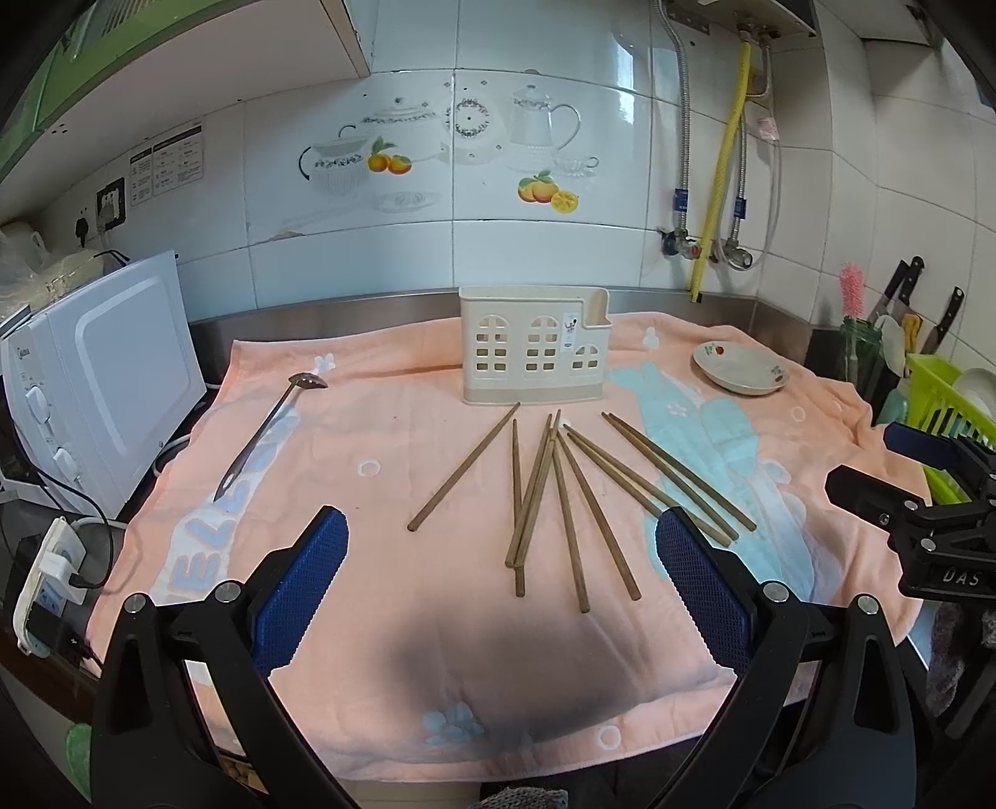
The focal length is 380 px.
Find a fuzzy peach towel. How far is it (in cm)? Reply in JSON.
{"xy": [420, 673], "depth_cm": 20.1}
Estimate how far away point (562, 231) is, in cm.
56.5
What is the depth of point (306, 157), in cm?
42.1
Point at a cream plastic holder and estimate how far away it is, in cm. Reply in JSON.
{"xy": [534, 343], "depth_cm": 46.0}
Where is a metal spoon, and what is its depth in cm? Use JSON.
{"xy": [302, 380], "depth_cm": 47.9}
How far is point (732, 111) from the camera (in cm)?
40.9
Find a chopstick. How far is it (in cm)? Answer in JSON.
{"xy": [475, 453], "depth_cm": 40.6}
